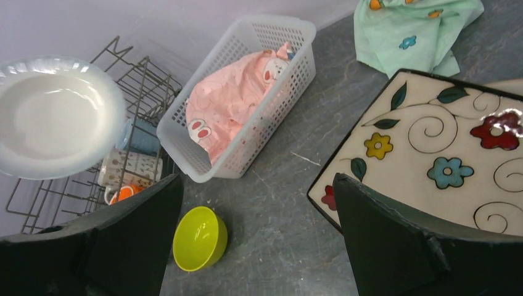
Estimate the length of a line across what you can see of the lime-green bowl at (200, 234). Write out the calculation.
Physical span ≈ 10.9 cm
Edges: (200, 206), (200, 268)
Span in pixels = 268 − 206 = 62 px
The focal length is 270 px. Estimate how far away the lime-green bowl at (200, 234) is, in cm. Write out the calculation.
Distance = focal length × physical span ÷ span in pixels = 270 × 10.9 ÷ 62 = 47.5 cm
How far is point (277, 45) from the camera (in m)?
0.589
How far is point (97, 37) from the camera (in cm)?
66.4
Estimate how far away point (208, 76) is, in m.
0.630
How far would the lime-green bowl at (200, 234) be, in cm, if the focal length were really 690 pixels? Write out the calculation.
Distance = focal length × physical span ÷ span in pixels = 690 × 10.9 ÷ 62 = 121.3 cm
